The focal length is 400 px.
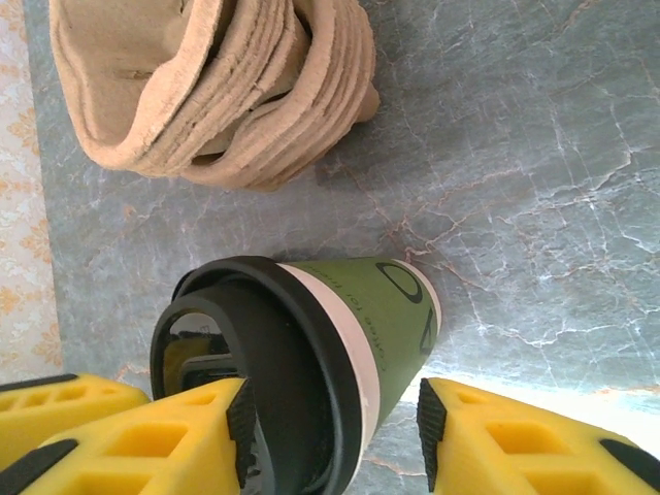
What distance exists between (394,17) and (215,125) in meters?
0.13

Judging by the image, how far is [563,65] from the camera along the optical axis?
17.2 cm

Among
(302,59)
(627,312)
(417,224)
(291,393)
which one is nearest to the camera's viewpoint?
(291,393)

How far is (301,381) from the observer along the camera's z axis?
113 mm

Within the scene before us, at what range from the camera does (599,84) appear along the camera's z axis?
0.17 meters

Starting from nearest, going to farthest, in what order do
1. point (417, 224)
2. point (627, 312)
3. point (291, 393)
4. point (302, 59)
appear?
point (291, 393), point (302, 59), point (627, 312), point (417, 224)

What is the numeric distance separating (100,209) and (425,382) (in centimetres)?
39.6

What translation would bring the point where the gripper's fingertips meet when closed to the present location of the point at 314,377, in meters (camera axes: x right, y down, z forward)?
(-0.006, 0.003, 0.022)

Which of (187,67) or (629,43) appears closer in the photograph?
(187,67)

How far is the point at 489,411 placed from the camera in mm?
72

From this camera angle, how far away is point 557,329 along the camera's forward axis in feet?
0.60

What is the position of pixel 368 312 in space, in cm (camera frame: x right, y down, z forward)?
(1.2, 2.4, 14.0)

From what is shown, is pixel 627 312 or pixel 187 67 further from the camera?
pixel 627 312

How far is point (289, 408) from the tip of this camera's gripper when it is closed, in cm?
2.1

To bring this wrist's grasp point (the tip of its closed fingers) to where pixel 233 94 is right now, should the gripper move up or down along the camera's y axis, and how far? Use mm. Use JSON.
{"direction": "up", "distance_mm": 83}

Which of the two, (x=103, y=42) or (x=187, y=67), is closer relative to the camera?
(x=187, y=67)

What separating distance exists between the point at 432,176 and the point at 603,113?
0.08 m

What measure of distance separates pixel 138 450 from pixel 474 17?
0.21m

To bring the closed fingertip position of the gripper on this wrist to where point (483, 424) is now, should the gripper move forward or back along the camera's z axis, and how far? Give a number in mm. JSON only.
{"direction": "back", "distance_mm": 25}

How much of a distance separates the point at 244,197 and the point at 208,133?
147 millimetres

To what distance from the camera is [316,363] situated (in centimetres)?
11.8

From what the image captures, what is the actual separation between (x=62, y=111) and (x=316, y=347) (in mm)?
439

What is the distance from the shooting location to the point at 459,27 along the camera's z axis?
19.3cm

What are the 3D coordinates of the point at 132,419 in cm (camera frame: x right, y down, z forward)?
(-3.6, 3.1, 7.1)

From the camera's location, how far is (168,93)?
12.0cm

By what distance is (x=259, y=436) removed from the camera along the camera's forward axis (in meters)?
0.10

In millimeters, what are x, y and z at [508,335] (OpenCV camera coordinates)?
(85, 45, 196)
